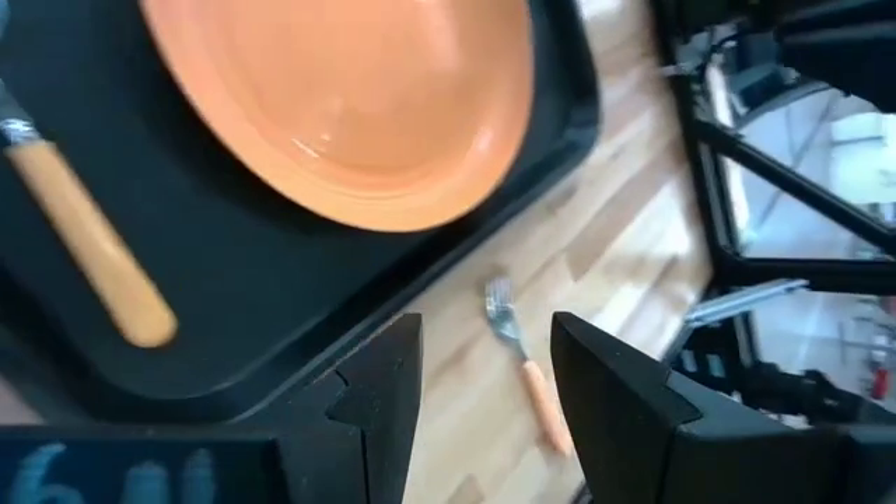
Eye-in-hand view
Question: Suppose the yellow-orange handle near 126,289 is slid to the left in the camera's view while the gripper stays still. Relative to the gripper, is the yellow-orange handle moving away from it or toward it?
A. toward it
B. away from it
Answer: B

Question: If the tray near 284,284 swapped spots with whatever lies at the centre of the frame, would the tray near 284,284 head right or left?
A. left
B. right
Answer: B

